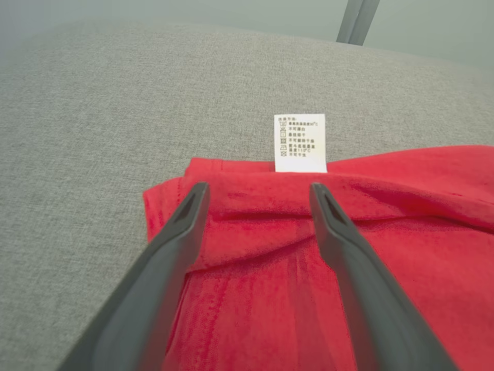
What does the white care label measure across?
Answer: 0.025 m
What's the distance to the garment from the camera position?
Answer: 0.127 m
